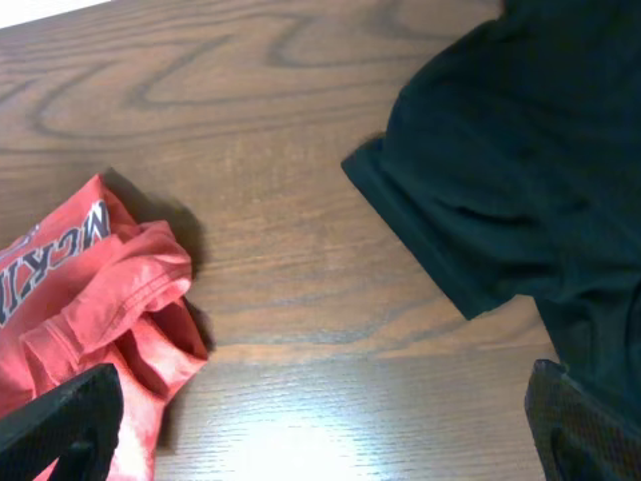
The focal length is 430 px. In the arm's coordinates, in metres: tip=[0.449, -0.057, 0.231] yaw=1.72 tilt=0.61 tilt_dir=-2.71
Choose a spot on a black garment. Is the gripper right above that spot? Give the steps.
Black garment: at (554, 174)
Going straight down, the gripper lands at: (381, 333)
Error right in the image: about 0.123 m
Error up in the image: about 0.113 m
Image right, in the arm's axes = (cos(yaw), sin(yaw)) = (cos(1.72), sin(1.72)) = (-0.149, 0.989)
Image up, in the arm's axes = (-sin(yaw), cos(yaw)) = (-0.989, -0.149)
Move = error right * image right + error up * image up = 0.123 * (-0.149, 0.989) + 0.113 * (-0.989, -0.149) = (-0.130, 0.105) m
Goal = tip + move = (0.449, -0.057) + (-0.130, 0.105) = (0.319, 0.048) m
Distance to move = sqrt((-0.130)^2 + 0.105^2) = 0.167 m
Lined up (within 0.02 m)? 0.167 >= 0.02, so no
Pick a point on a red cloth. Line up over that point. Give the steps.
Red cloth: at (64, 305)
Going straight down, the gripper lands at: (381, 333)
Error right in the image: about -0.221 m
Error up in the image: about 0.019 m
Image right, in the arm's axes = (cos(yaw), sin(yaw)) = (cos(1.72), sin(1.72)) = (-0.149, 0.989)
Image up, in the arm's axes = (-sin(yaw), cos(yaw)) = (-0.989, -0.149)
Move = error right * image right + error up * image up = -0.221 * (-0.149, 0.989) + 0.019 * (-0.989, -0.149) = (0.014, -0.221) m
Goal = tip + move = (0.449, -0.057) + (0.014, -0.221) = (0.463, -0.278) m
Distance to move = sqrt(0.014^2 + (-0.221)^2) = 0.221 m
Lined up before the move (within 0.02 m)? 0.221 >= 0.02, so no
